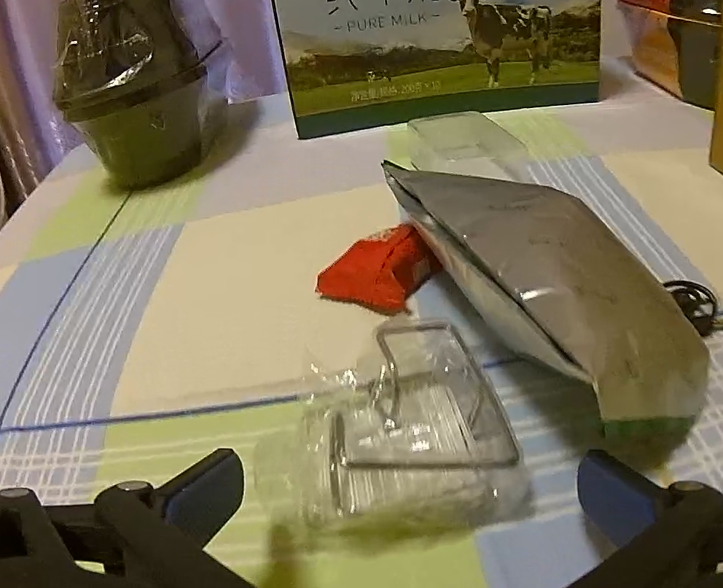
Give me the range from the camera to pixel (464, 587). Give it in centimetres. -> 14
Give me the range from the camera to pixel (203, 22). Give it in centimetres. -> 42
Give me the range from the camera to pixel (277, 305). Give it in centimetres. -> 27
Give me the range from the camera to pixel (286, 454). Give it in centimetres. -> 19
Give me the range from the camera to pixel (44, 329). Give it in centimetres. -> 29
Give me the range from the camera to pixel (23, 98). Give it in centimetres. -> 119
